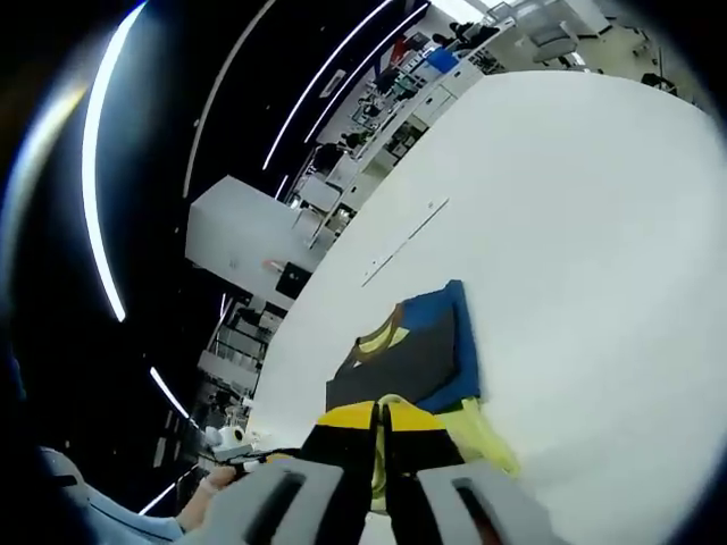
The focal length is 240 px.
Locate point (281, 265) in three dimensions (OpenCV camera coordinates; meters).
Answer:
(-1.217, -0.300, 2.909)

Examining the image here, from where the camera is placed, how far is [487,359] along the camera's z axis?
210 mm

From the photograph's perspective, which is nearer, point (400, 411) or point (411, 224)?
point (400, 411)

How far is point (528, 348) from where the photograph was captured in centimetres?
17.5

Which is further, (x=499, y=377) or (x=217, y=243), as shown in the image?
(x=217, y=243)

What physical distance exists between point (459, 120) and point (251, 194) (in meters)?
3.414

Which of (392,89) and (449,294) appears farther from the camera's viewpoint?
(392,89)

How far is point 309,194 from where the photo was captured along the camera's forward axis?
7.692ft

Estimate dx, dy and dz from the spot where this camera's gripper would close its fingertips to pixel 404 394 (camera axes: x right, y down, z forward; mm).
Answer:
(24, 73, 139)

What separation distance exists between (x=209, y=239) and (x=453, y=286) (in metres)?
3.437

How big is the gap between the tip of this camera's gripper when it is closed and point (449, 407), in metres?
0.120

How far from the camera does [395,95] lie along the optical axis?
4.139m

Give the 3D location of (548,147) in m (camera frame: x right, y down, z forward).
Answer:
(0.250, -0.206, 0.234)

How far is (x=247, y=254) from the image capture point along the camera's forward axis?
2.817 m

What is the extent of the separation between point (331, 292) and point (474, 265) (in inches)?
23.24

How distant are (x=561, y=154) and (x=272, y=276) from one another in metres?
3.215

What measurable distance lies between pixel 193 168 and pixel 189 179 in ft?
0.635

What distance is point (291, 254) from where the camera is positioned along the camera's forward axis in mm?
2879

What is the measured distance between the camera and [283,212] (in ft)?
10.515

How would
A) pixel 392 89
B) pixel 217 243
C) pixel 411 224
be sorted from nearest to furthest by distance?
pixel 411 224 → pixel 217 243 → pixel 392 89

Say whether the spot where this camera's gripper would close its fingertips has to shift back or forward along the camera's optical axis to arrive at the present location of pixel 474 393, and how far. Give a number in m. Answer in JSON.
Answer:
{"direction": "forward", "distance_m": 0.067}

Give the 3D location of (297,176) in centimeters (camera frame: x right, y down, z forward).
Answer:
(-194.3, -277.1, 523.6)

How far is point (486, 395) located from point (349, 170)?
2432 millimetres

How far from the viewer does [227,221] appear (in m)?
2.567

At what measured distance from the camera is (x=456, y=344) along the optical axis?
0.803 ft

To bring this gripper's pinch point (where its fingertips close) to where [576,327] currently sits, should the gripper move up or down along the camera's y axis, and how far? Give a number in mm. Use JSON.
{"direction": "up", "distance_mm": 24}

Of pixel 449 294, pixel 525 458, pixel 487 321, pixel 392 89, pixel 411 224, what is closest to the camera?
pixel 525 458
